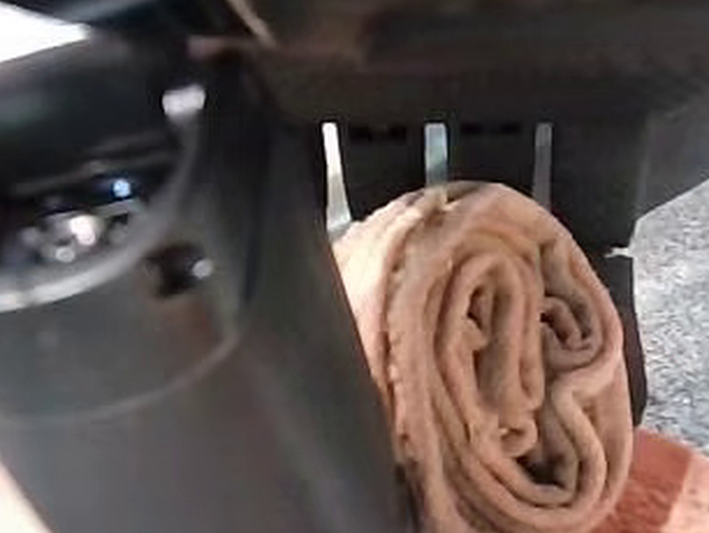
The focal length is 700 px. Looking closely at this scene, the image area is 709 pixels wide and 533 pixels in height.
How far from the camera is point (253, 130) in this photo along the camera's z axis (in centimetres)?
6.6

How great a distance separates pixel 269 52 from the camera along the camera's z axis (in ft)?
0.206

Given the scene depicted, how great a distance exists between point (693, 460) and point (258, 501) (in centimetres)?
5.9

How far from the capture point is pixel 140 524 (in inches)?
2.80

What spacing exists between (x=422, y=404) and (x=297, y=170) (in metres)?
0.031

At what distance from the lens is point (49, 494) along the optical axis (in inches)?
2.70

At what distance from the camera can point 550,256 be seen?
83mm

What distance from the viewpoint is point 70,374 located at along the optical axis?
0.200 ft

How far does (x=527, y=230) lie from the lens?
3.21 inches

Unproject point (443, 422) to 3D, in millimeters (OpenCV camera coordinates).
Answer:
(11, 18, 82)

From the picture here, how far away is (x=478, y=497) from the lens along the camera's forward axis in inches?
3.23

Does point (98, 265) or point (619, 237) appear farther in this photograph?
point (619, 237)

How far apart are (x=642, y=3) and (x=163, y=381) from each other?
0.049 meters

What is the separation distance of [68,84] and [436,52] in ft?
0.100

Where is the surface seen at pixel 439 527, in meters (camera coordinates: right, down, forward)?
(0.010, 0.032, 0.083)

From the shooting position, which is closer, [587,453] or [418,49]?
[418,49]

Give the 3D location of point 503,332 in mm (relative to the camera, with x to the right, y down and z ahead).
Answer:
(18, 8, 81)

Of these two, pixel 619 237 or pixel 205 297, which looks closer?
pixel 205 297

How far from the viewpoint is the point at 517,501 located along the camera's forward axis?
0.081m

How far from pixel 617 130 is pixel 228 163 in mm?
48
